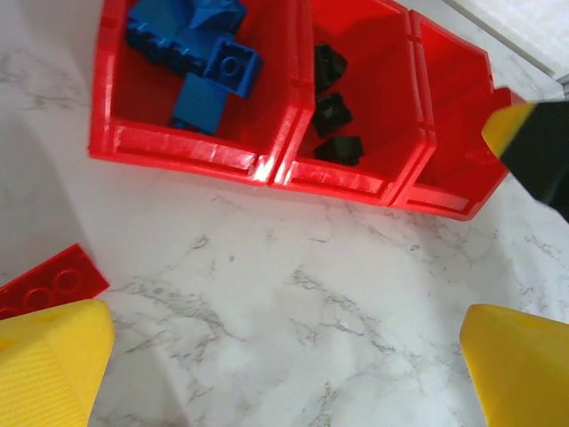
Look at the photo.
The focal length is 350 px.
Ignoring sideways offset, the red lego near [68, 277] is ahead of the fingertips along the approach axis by 8.1cm.
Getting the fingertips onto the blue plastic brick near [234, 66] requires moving 4.0cm left, 4.1cm up and 20.1cm forward.
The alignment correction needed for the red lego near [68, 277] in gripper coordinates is 12.4cm left and 5.6cm down.
